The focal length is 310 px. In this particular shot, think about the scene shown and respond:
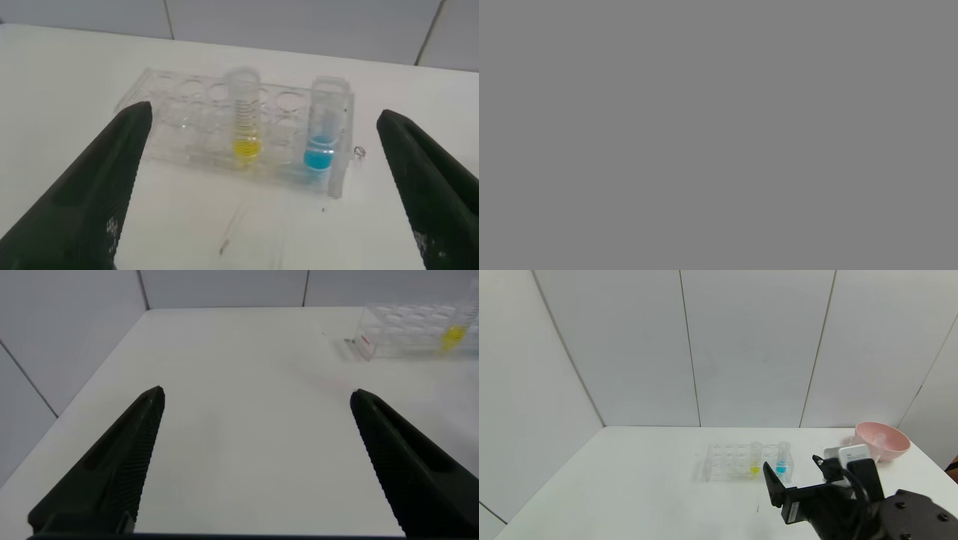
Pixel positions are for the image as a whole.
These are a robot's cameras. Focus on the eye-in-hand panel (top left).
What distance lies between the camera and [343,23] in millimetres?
443

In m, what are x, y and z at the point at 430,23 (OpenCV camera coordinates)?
(0.258, -0.151, 0.411)

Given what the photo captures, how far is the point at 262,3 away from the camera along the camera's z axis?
0.455m

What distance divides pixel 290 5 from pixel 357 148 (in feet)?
0.754

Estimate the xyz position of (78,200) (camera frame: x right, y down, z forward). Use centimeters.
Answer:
(-4.1, 1.6, 7.7)

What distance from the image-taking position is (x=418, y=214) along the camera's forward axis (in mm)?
93

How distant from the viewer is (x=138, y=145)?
0.351 feet

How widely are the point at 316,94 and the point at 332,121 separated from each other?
0.029 meters

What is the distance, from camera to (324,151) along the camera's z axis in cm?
29.3

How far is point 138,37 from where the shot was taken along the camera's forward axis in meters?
0.555

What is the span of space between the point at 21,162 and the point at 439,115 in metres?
0.522

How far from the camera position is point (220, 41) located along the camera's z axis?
1.706 ft

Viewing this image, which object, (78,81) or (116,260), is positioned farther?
(78,81)

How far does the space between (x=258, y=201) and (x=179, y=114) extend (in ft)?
0.413

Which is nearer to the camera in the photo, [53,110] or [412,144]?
[412,144]

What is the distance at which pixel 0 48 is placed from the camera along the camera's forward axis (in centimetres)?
55.7

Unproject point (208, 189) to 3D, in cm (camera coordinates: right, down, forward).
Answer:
(-3.3, 5.9, 33.1)

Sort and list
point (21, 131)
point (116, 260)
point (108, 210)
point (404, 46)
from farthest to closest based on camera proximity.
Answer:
point (404, 46) → point (21, 131) → point (116, 260) → point (108, 210)

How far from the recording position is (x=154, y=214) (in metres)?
0.314

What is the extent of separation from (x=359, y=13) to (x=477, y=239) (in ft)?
1.387

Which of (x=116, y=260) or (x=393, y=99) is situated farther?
(x=393, y=99)

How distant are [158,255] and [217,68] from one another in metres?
0.293

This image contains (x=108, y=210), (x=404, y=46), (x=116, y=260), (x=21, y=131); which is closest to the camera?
(x=108, y=210)
